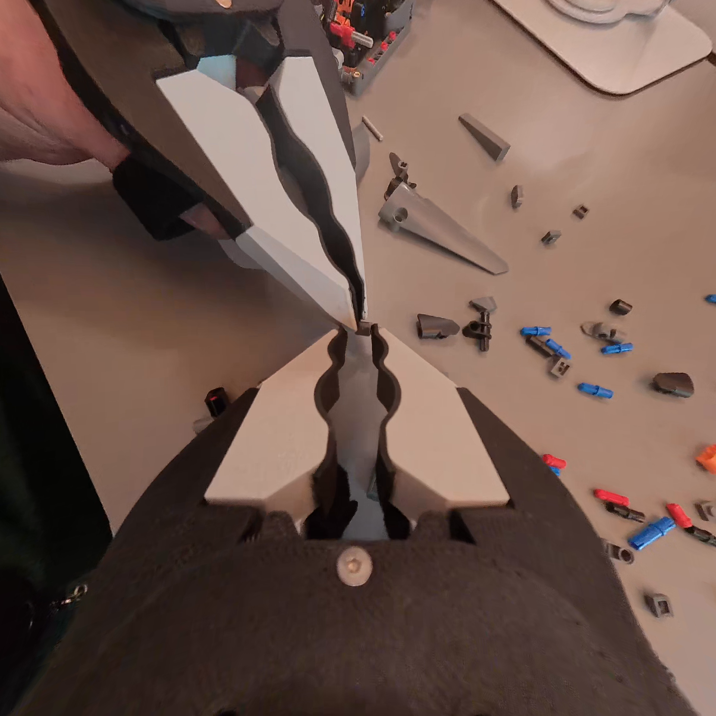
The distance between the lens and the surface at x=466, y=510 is 0.062 m.
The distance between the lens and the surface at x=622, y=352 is 0.179 m.
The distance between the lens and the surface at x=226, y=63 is 0.106 m.
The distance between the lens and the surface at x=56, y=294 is 0.160 m.
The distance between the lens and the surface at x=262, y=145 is 0.100 m.
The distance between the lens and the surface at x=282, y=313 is 0.169 m.
